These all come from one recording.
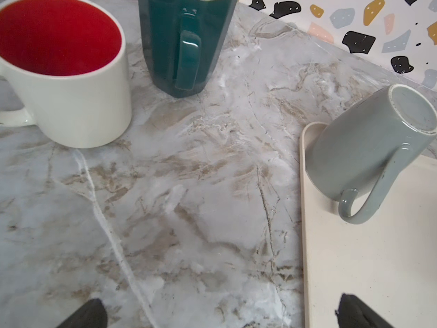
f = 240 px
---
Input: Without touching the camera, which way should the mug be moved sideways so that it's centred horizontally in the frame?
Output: Left
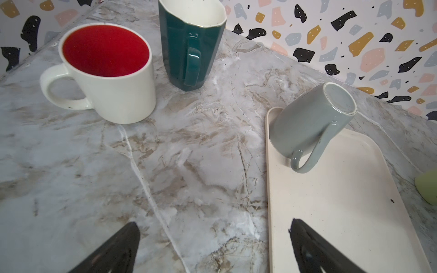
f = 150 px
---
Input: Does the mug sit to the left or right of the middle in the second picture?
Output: Right
